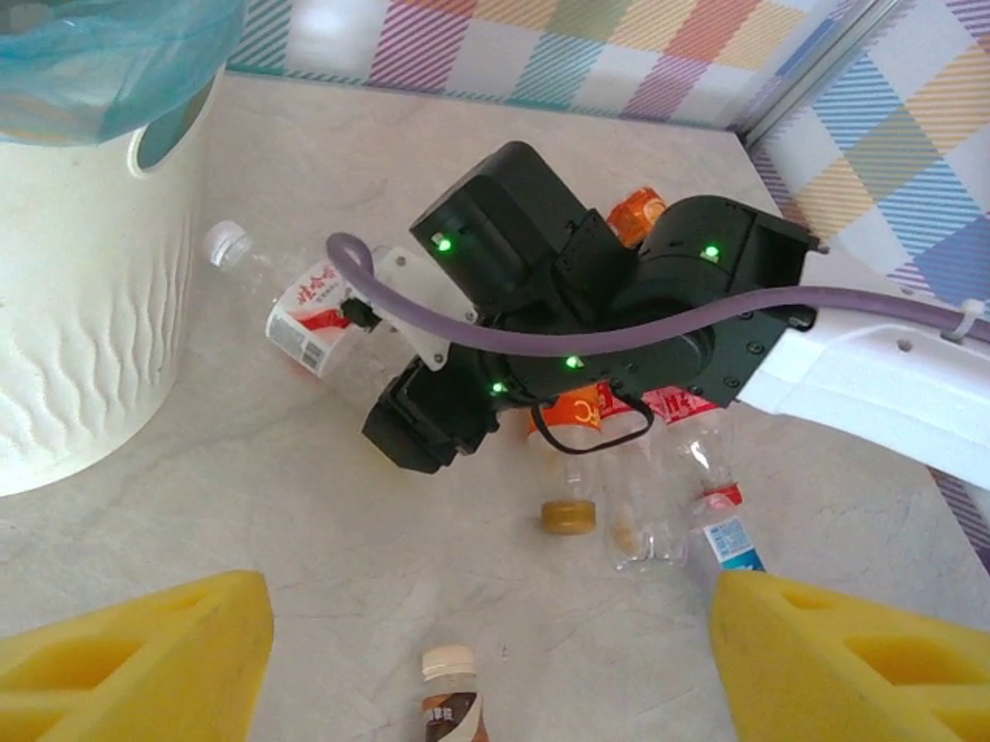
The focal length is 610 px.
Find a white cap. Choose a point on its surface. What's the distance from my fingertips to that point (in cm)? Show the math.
Where the fingertips would meet: pixel (491, 602), depth ~ 9.3 cm
White cap: pixel (455, 657), depth ~ 37.6 cm
Ahead = object depth - fingertip depth = 37.6 - 9.3 = 28.3 cm
Right of the fingertips ~ -2.0 cm
Down from the fingertips ~ 14.2 cm
Straight-line distance = sqrt(ahead**2 + right**2 + down**2) = sqrt(28.3**2 + (-2.0)**2 + 14.2**2) = 31.7 cm
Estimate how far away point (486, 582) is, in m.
0.435
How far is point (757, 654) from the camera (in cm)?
7.9
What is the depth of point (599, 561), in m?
0.478
